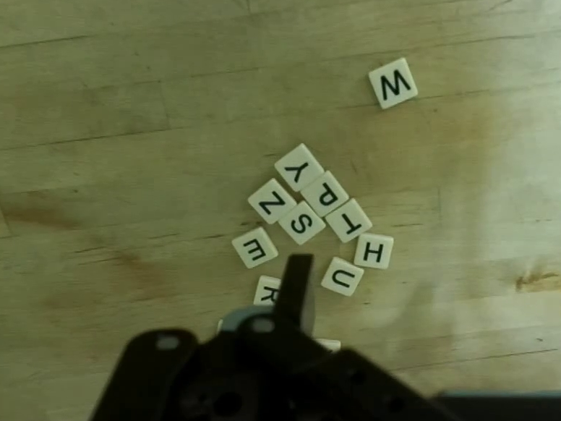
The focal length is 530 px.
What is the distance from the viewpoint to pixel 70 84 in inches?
10.67

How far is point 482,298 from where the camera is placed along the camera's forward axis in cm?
28.7

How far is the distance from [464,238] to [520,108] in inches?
2.89

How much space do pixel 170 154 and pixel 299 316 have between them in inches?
6.75

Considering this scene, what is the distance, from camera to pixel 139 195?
289 mm

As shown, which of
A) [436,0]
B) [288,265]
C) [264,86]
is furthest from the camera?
[264,86]

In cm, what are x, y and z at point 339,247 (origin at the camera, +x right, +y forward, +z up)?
(3.2, 28.6, -2.0)

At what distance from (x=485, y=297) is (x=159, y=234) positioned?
0.183 m

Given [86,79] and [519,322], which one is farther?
[519,322]

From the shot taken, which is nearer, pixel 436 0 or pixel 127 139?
pixel 436 0

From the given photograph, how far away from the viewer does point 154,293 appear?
31.1cm

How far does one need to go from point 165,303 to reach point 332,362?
23.2 centimetres

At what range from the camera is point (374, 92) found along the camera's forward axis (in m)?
0.250

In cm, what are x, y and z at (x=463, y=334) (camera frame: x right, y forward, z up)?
(10.7, 29.8, -7.3)

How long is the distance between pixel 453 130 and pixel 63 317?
0.241 metres

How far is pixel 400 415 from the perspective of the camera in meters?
0.079

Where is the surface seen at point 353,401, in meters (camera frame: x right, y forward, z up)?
(0.012, 0.083, -0.030)

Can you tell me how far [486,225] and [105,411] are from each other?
0.227 m

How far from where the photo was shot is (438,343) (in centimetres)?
30.2

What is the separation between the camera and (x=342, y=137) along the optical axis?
263 mm

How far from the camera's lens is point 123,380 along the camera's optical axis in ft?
0.331

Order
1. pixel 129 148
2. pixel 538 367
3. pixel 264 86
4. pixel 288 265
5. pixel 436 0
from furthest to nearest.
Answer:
pixel 538 367 > pixel 129 148 > pixel 264 86 > pixel 436 0 > pixel 288 265

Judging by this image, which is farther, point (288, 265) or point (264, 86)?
point (264, 86)
